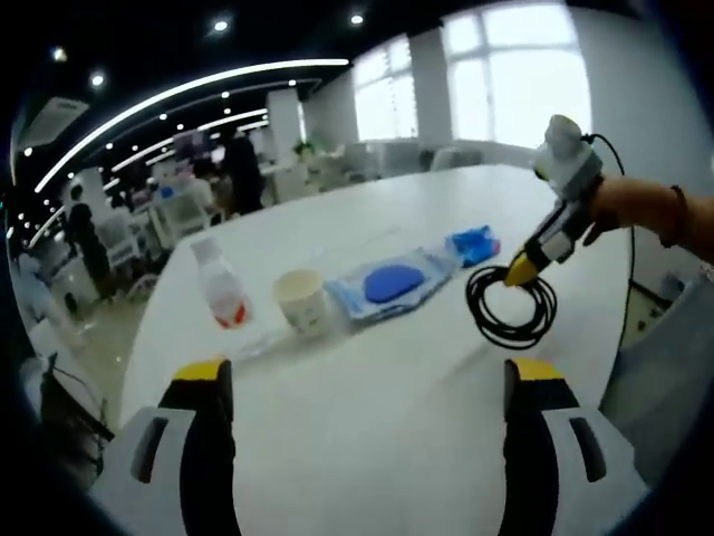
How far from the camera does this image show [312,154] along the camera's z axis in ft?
10.108

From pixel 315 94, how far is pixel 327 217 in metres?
6.326

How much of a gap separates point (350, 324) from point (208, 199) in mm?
2424

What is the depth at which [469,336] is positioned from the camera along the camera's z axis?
0.283 m

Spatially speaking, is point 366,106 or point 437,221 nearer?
point 437,221

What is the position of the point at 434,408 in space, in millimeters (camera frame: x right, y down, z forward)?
(70, 151, 205)

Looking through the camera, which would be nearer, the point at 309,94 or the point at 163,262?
the point at 163,262

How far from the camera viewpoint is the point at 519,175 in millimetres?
1272

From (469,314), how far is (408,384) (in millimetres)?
145

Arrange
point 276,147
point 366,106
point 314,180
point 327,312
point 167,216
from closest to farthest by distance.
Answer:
point 327,312
point 167,216
point 314,180
point 366,106
point 276,147

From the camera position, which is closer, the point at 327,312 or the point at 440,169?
the point at 327,312

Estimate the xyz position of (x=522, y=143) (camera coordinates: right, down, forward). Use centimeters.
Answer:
(159.8, -121.4, 181.5)

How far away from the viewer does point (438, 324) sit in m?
0.311

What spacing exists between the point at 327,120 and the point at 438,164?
488.6cm

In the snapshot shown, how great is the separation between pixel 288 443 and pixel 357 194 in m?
0.931

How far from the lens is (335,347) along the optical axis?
11.58 inches

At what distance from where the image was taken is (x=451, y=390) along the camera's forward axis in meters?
0.220

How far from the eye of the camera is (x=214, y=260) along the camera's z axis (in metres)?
0.226

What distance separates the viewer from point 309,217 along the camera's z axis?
0.778 metres

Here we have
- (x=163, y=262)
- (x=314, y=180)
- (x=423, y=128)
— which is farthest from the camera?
(x=314, y=180)

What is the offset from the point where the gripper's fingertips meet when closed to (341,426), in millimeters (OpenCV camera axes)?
(-23, 116, 74)

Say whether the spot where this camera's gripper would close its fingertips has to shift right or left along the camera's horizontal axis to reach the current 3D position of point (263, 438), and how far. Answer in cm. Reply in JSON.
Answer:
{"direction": "left", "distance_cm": 10.6}

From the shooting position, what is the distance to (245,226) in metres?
0.800

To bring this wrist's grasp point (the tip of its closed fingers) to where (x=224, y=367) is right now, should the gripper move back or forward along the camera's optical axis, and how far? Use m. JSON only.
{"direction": "back", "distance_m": 0.040}

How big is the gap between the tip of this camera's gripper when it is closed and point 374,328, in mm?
200

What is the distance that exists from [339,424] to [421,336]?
15.5 cm

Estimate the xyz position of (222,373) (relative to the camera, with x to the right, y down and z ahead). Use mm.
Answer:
(-60, 46, 78)
